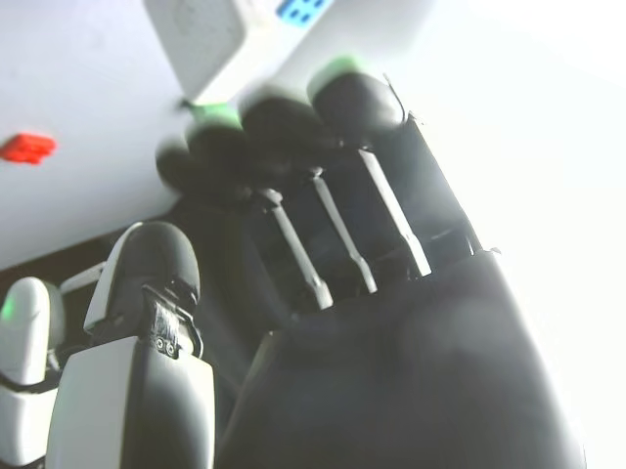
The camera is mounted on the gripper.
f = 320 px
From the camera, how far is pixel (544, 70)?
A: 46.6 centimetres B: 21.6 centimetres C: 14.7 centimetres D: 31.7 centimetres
A
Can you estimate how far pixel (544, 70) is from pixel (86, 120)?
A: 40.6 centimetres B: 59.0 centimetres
B
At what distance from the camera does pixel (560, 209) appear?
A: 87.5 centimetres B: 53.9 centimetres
B
